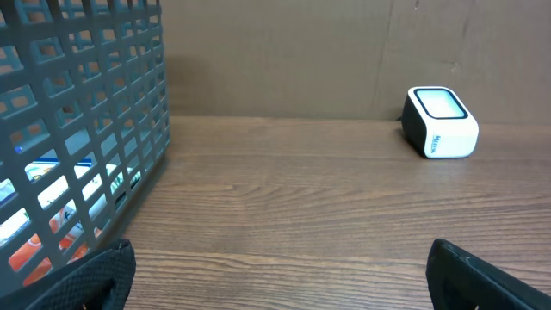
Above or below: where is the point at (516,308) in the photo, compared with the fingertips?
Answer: Below.
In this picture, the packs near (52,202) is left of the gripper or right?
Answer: Left.
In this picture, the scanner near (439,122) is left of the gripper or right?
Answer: Right.
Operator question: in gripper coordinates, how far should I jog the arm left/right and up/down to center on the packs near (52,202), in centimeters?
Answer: Left 16.1 cm; down 4.6 cm.
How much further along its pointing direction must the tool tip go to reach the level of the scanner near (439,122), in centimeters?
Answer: 35.6 cm.
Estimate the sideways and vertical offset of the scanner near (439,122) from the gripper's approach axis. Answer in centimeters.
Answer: Right 26.3 cm; down 7.7 cm.
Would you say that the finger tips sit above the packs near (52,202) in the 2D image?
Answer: No.
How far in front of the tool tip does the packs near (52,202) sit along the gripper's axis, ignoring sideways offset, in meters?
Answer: 0.093 m.
